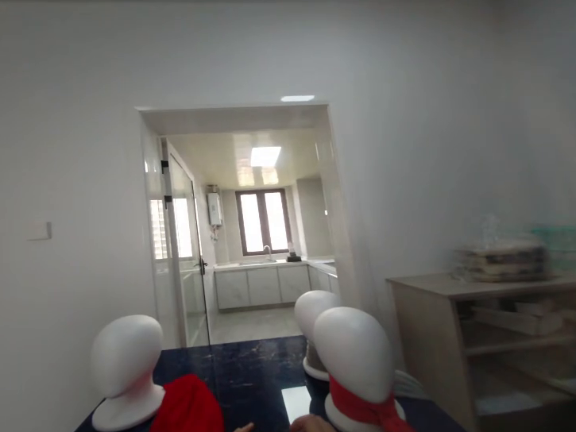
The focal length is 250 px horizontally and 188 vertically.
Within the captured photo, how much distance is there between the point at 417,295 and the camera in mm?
977

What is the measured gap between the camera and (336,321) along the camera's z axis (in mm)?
566

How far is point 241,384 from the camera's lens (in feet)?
2.20

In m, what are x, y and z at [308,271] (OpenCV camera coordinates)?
(0.312, 1.172, 3.947)

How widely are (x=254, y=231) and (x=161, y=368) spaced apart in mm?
4064

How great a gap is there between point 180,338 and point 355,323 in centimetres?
108.7

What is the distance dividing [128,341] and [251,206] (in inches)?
162.09

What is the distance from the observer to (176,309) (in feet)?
3.88

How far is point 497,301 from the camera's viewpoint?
1143 millimetres

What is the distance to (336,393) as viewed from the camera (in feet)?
1.75

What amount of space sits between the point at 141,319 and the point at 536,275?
4.262 ft

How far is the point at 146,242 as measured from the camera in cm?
94.9

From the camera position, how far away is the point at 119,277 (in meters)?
0.90

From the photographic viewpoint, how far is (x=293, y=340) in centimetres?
97.0

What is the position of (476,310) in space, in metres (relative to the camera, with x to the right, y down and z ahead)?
(0.770, 0.518, 1.089)

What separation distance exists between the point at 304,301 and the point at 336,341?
0.24 m

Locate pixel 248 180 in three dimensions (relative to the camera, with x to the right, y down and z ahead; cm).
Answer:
(-65.4, -75.9, 405.6)
